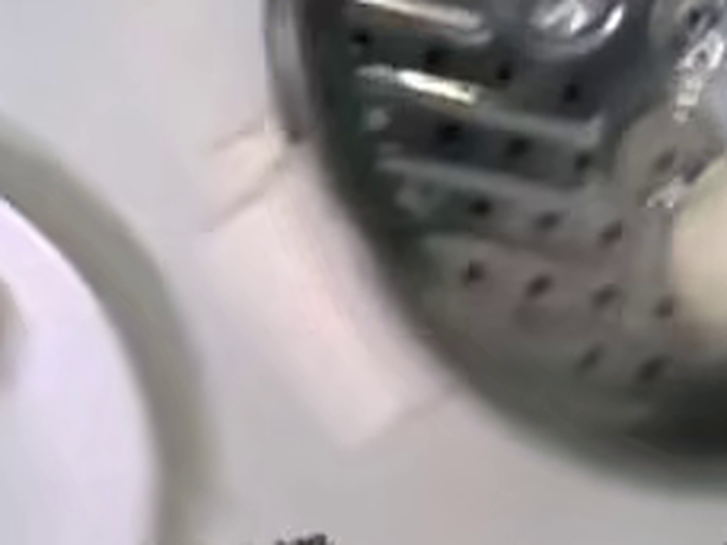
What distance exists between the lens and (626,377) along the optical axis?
369 mm

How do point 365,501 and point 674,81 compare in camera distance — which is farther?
point 365,501

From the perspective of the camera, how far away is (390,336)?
313mm

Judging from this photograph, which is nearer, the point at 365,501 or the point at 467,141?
the point at 467,141

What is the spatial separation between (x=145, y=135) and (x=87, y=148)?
1.00 inches

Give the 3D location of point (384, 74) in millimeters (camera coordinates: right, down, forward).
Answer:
(8, -66, 352)

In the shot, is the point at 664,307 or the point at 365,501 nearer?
the point at 664,307

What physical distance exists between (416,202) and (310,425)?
18.9cm

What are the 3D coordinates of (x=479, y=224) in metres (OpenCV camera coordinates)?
(0.041, -0.017, 0.364)

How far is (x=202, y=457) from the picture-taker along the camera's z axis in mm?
510

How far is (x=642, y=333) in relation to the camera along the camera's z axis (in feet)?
1.229

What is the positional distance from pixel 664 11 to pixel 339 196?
0.472 feet

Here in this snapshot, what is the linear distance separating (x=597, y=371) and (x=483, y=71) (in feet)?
0.373

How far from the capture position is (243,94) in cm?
49.0

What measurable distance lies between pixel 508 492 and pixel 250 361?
0.149 m

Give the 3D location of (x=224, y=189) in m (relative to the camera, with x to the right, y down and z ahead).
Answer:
(-0.062, -0.038, 0.494)

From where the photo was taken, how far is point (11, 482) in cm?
49.3

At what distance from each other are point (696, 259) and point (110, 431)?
0.273 metres

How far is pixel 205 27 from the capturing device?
0.484m

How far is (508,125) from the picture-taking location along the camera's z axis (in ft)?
1.177

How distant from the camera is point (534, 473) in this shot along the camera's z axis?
533 mm
